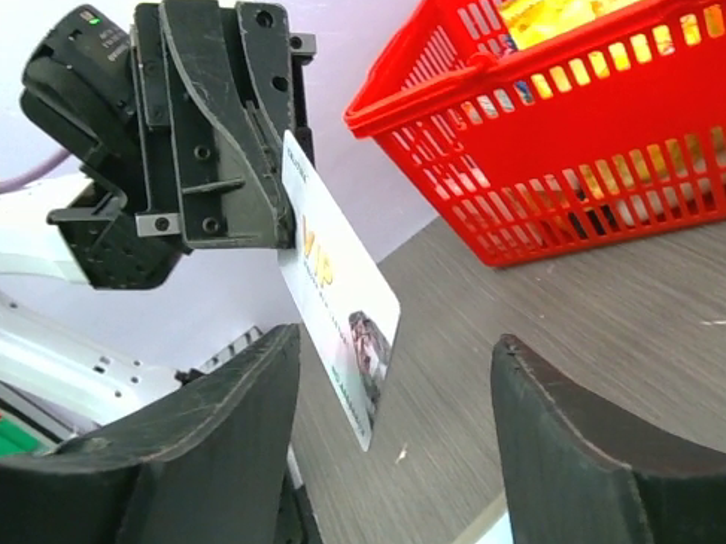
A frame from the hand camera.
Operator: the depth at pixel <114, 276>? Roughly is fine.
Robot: around 38 cm
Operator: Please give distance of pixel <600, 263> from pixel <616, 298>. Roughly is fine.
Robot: around 6 cm
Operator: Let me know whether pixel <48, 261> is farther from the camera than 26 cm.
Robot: yep
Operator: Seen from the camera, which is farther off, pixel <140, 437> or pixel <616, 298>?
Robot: pixel <616, 298>
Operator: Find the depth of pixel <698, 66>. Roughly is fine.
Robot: around 41 cm
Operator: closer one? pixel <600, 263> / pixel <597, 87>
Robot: pixel <597, 87>
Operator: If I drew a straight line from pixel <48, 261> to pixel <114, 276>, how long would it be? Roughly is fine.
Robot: around 5 cm
